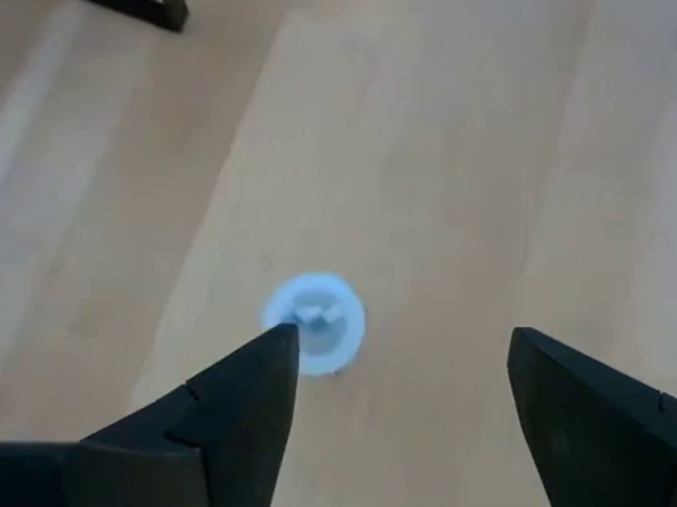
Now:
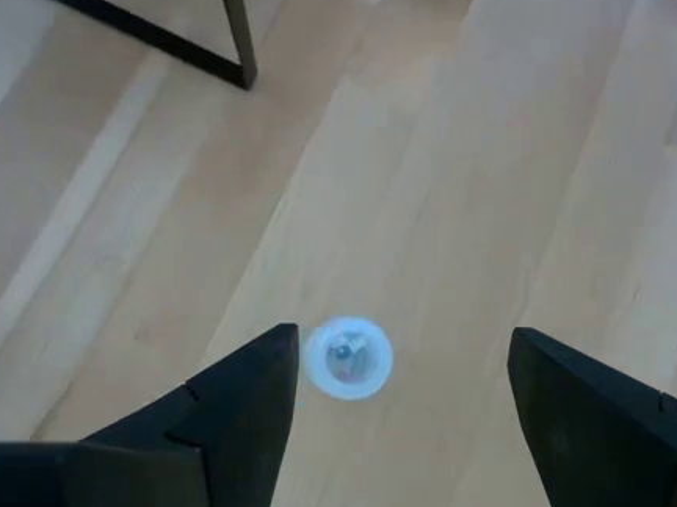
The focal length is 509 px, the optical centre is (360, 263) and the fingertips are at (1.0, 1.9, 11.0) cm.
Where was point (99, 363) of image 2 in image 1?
[28, 363]
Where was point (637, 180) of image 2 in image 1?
[642, 99]
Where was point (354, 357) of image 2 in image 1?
[330, 328]
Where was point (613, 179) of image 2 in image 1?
[615, 100]
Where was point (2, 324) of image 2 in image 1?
out of view
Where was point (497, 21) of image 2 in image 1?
out of view
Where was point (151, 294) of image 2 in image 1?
[83, 280]
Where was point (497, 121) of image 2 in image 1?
[474, 46]
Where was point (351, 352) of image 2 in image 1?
[327, 323]
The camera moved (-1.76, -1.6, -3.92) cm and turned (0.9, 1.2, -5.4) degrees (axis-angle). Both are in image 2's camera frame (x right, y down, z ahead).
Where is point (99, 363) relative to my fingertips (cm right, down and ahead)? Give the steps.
Match in image 1: (28, 363)
Lens distortion: small
Corrected for the turn = (28, 363) rotated by (-0.9, -1.2, 5.4) degrees = (3, 340)
Parallax in x = 3 - 99 = -96 px
Pixels from centre = 3 - 360 = -357 px
Depth = (focal length * move right - pixels from centre * move ahead) / parallax = (509 * (-1.76) - (-357) * (-3.92)) / (-96) = (-895.84 - 1399.44) / (-96) = -2295.28 / (-96) = 23.9 cm
Right of the camera = (x - centre x) * depth / focal length = (99 - 360) * 23.9 / 509 = -12.3 cm
Down from the camera = (y - centre y) * depth / focal length = (363 - 263) * 23.9 / 509 = 4.7 cm
Offset = (right, down, depth) - fingertips = (-12.3, 4.7, 23.9) - (1.0, 1.9, 11.0) = (-13.3, 2.8, 12.9) cm
Would the fingertips close on that exact spot? no
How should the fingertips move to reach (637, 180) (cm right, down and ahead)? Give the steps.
Match in image 1: (642, 99)
Lens distortion: small
Corrected for the turn = (642, 99) rotated by (-0.9, -1.2, 5.4) degrees = (641, 136)
Parallax in y = 136 - 180 = -44 px
Pixels from centre = 136 - 263 = -127 px
Depth = (focal length * move down - pixels from centre * move ahead) / parallax = (509 * (-1.6) - (-127) * (-3.92)) / (-44) = (-814.4 - 497.84) / (-44) = -1312.24 / (-44) = 29.8 cm
Right of the camera: about 16.4 cm
Down from the camera: about -4.9 cm
Offset = (right, down, depth) - fingertips = (16.4, -4.9, 29.8) - (1.0, 1.9, 11.0) = (15.4, -6.8, 18.8) cm
Would the fingertips close on that exact spot? no
